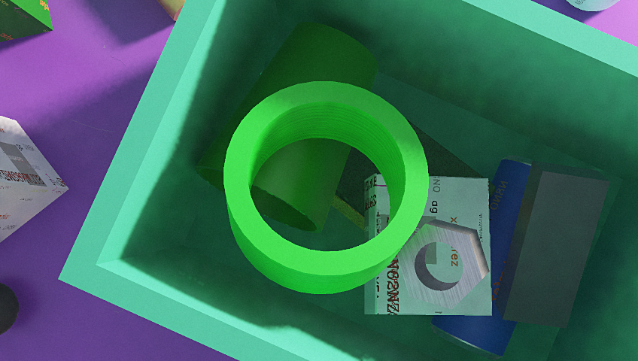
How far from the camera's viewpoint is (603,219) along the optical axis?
1.818 feet

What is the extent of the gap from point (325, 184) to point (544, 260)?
147 millimetres

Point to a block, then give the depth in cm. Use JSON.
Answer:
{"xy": [551, 244], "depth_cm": 46.2}

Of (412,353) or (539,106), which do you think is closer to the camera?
(539,106)

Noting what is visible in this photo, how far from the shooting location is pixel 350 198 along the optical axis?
485mm

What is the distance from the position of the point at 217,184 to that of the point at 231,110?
0.192 feet

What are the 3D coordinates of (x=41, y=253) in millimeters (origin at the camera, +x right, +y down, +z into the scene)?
(-204, 53, 555)

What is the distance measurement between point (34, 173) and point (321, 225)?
0.678 feet

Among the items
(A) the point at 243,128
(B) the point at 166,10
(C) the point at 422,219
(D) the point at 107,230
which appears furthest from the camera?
(B) the point at 166,10

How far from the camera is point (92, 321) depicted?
55.3 centimetres

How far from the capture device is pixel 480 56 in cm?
41.2

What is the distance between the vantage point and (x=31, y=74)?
1.842 feet

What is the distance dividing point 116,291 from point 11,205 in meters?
0.195

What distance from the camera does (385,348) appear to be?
483 millimetres

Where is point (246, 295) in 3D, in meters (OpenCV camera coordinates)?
(-0.042, 0.067, 0.443)

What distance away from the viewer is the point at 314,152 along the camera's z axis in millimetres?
424

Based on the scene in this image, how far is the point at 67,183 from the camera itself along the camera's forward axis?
0.558 metres

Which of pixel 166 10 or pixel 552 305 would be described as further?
pixel 166 10
